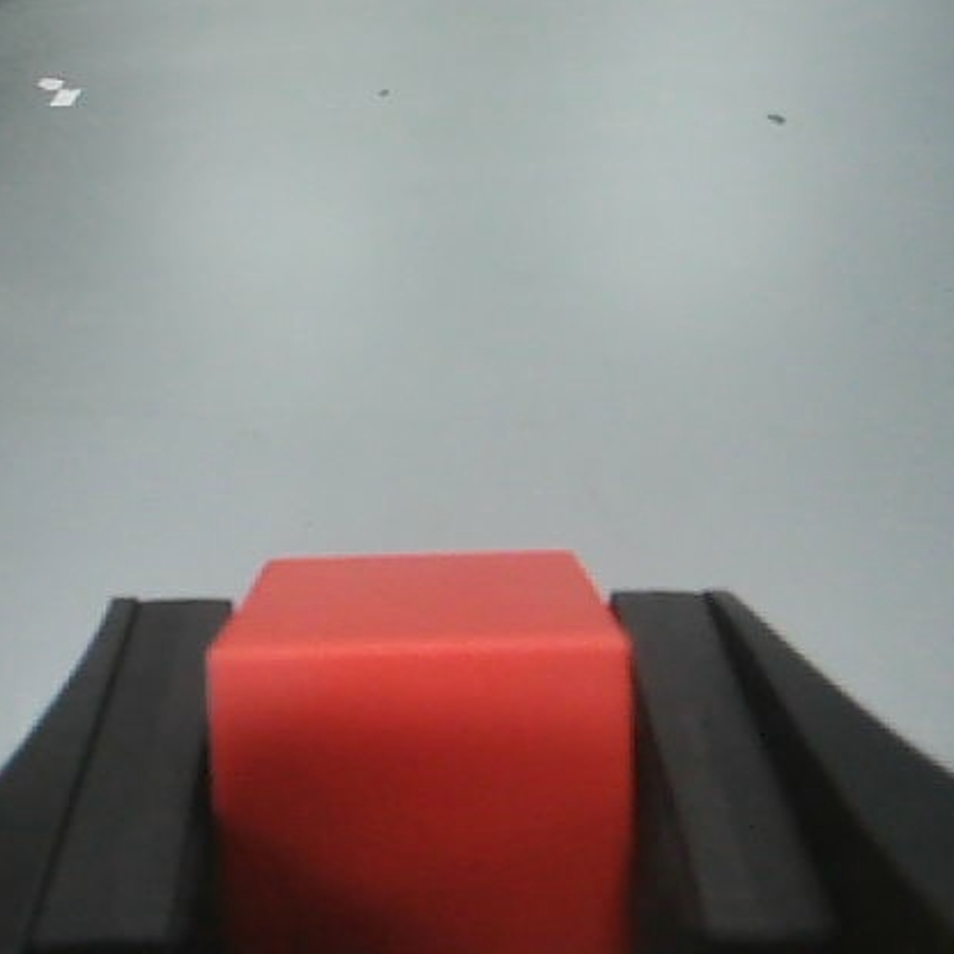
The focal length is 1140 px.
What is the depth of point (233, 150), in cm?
208.1
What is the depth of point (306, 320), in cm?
169.1
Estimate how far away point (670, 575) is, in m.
1.273
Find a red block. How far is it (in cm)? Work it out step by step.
Pixel: (421, 713)
Endpoints: (212, 754), (631, 754)
Size in the image = 631 - 212 = 419 px
Physical size: about 3.4 cm
Distance from the camera = focal length * physical size / size in the image = 1140 * 3.4 / 419 = 9.3 cm
